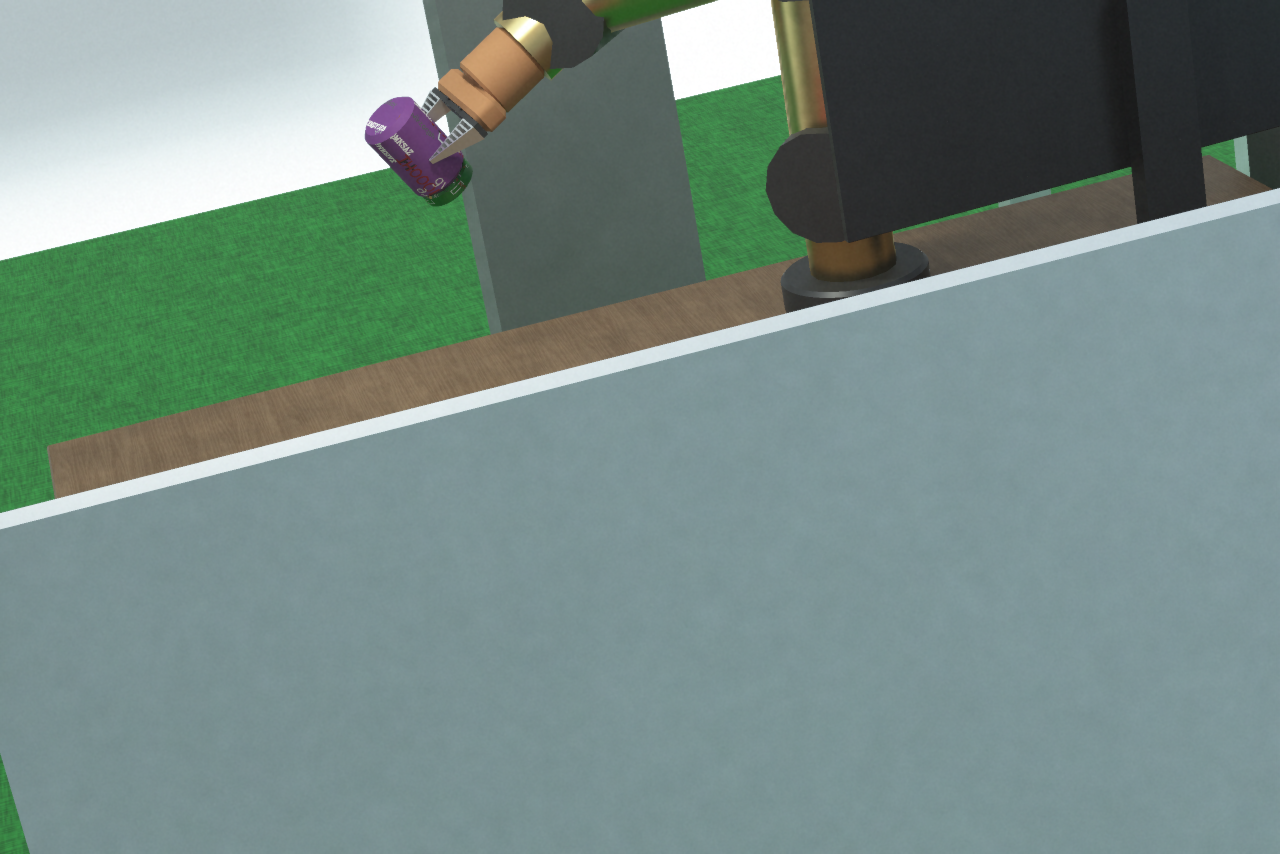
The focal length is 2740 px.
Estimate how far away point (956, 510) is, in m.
1.36
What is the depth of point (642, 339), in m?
2.54
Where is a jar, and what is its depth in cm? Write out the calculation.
Position in the image: (413, 149)
Opposite edges: (377, 108), (459, 194)
Apparent size = √((459 − 377)² + (194 − 108)²) = 119 px
Physical size ≈ 11.3 cm
Distance = focal length × physical size / apparent size = 2740 × 11.3 / 119 = 260.2 cm
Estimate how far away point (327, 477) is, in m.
1.27
